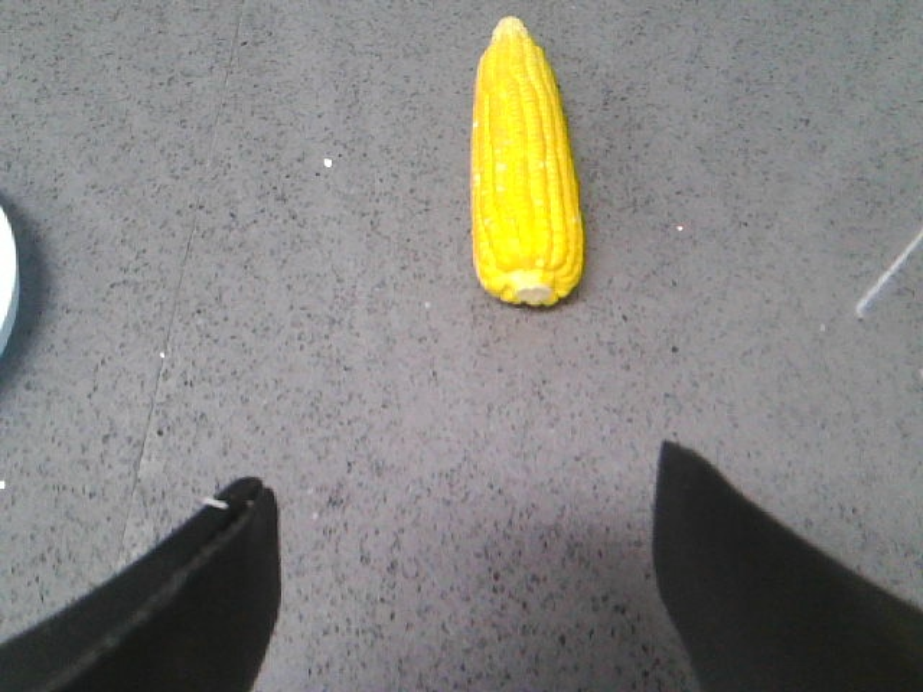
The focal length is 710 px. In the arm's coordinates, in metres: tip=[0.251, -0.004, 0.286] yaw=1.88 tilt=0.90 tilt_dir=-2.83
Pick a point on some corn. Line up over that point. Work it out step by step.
Corn: pixel (527, 234)
Going straight down, the gripper lands at: (476, 656)
Gap right in the image ≈ 0.026 m
Gap up in the image ≈ 0.163 m
Image right, in the arm's axes = (cos(yaw), sin(yaw)) = (cos(1.88), sin(1.88)) = (-0.304, 0.953)
Image up, in the arm's axes = (-sin(yaw), cos(yaw)) = (-0.953, -0.304)
Move = gap right × image right + gap up × image up = 0.026 × (-0.304, 0.953) + 0.163 × (-0.953, -0.304) = (-0.163, -0.025) m
New position = tip + move = (0.251, -0.004) + (-0.163, -0.025) = (0.088, -0.029) m
Distance to move = √((-0.163)² + (-0.025)²) = 0.165 m
Lined up to begin with (within 0.02 m)? 0.165 ≥ 0.02, so no
